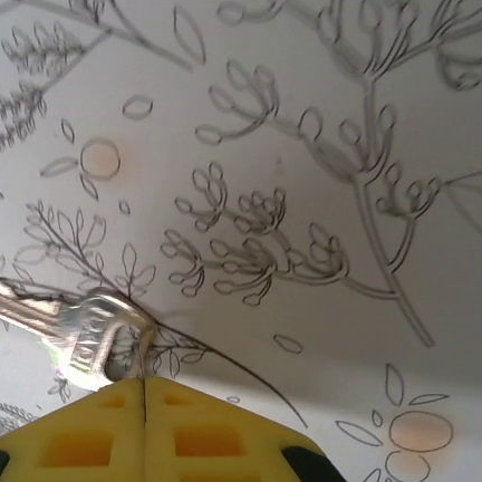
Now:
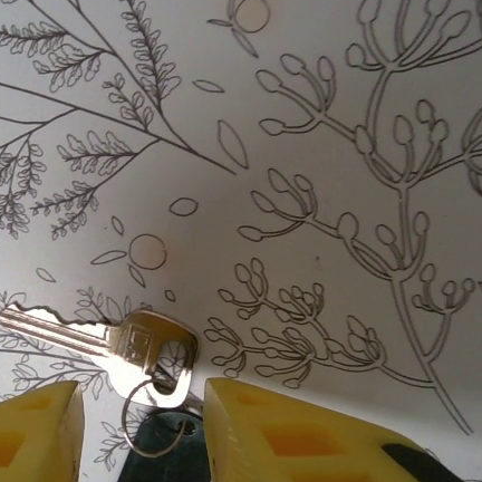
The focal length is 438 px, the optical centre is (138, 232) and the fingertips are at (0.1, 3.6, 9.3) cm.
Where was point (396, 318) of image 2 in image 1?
[360, 225]
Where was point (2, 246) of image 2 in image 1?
out of view
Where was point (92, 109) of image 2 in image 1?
out of view
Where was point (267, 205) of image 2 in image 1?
[225, 104]
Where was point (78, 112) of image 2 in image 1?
[24, 2]
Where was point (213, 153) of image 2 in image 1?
[168, 46]
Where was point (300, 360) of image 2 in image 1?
[261, 275]
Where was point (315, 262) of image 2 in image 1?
[276, 165]
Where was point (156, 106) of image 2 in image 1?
out of view
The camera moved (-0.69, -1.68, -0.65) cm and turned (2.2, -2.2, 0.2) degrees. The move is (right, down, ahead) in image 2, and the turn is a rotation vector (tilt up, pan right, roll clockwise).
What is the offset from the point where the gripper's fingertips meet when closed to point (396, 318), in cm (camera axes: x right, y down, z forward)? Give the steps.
Match in image 1: (360, 225)
Lens distortion: small
Corrected for the turn = (360, 225) rotated by (-2.2, 2.2, -0.2) degrees = (382, 241)
Shift in y = 241 − 318 = -77 px
Pixels from centre = 241 − 232 = 9 px
Depth = (focal length × move down − pixels from centre × move ahead) / shift = (438 × (-1.68) − 9 × (-0.65)) / (-77) = (-735.84 − (-5.85)) / (-77) = -729.99 / (-77) = 9.5 cm
Right of the camera = (x − centre x) × depth / focal length = (396 − 138) × 9.5 / 438 = 5.6 cm
Down from the camera = (y − centre y) × depth / focal length = (318 − 232) × 9.5 / 438 = 1.9 cm
Offset = (right, down, depth) − fingertips = (5.6, 1.9, 9.5) − (0.1, 3.6, 9.3) = (5.5, -1.7, 0.2) cm
Between the fingers? no
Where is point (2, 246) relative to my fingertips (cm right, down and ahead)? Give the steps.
Match in image 1: out of view, so can't triangulate
Depth by eye ≈ 11.3 cm
Right of the camera = (x − centre x) × depth / focal length = (2 − 138) × 11.3 / 438 = -3.5 cm
Down from the camera = (y − centre y) × depth / focal length = (246 − 232) × 11.3 / 438 = 0.4 cm
Offset = (right, down, depth) − fingertips = (-3.5, 0.4, 11.3) − (0.1, 3.6, 9.3) = (-3.6, -3.2, 2.0) cm
Between the fingers? no
